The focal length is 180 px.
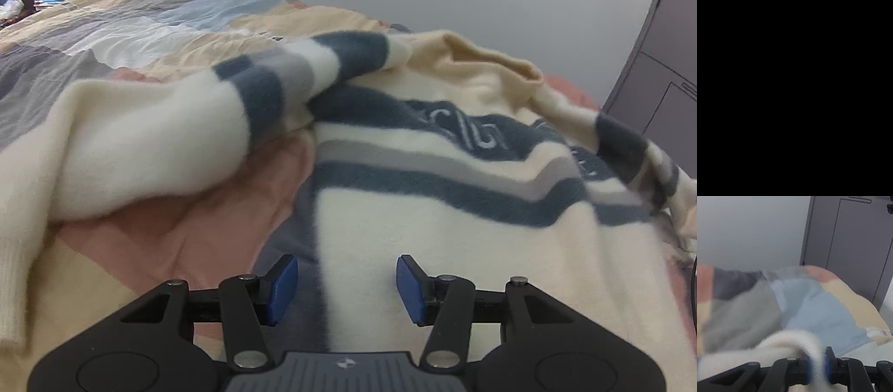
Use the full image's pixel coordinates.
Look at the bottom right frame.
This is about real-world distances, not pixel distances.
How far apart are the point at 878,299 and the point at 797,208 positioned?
3.615 ft

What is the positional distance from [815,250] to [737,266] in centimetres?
69.4

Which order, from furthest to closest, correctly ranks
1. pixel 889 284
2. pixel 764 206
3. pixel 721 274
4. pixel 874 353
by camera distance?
pixel 764 206, pixel 889 284, pixel 721 274, pixel 874 353

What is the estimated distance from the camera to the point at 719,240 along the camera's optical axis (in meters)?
1.377

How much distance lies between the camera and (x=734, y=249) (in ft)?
4.827

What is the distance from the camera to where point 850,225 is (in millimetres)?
1055

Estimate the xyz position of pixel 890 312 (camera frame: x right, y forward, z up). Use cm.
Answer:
(47.9, 81.7, -8.5)

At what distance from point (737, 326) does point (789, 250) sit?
1.471 m

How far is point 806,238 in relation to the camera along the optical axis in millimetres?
1599

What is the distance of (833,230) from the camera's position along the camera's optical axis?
4.008 feet

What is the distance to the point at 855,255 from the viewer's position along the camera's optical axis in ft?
3.436

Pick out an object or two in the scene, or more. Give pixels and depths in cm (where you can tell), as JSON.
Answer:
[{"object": "sweater", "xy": [788, 341]}, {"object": "quilt", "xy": [741, 308], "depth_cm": 35.0}, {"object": "grey door", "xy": [858, 231], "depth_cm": 99.3}]

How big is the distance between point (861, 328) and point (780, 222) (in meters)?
1.411

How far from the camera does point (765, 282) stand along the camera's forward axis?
421 mm

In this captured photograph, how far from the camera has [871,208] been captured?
0.870 metres

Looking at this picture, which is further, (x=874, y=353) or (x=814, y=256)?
(x=814, y=256)

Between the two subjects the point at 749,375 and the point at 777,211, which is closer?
the point at 749,375

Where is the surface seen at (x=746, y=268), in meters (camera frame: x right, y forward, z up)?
(-0.448, 1.596, 0.237)
